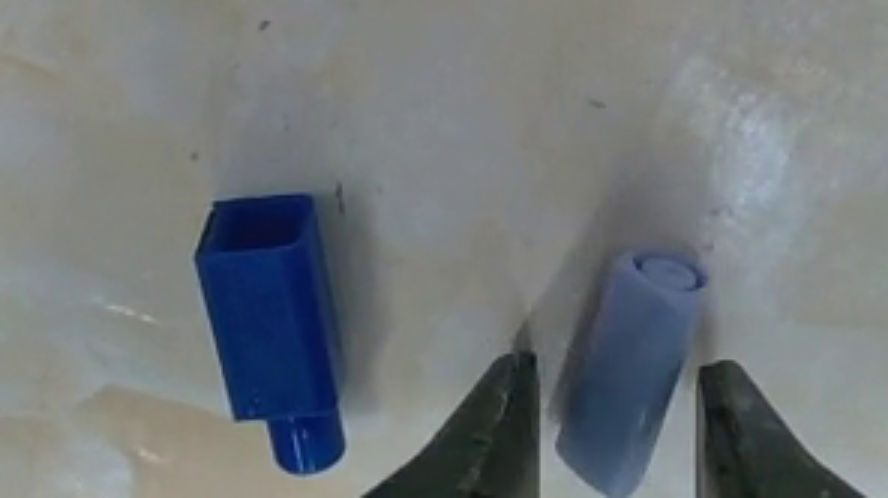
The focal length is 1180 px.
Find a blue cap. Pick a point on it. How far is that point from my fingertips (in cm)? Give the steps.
Where the fingertips would meet: pixel (623, 393), depth ≈ 14.9 cm
Blue cap: pixel (262, 262), depth ≈ 12.6 cm
Forward = object depth − fingertip depth = 12.6 − 14.9 = -2.3 cm
Right of the fingertips ≈ -3.9 cm
Down from the fingertips ≈ -1.7 cm
Total distance = √(forward² + right² + down²) = √((-2.3)² + (-3.9)² + (-1.7)²) = 4.8 cm
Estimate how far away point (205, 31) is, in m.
0.126
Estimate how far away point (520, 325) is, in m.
0.149
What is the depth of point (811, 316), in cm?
15.4
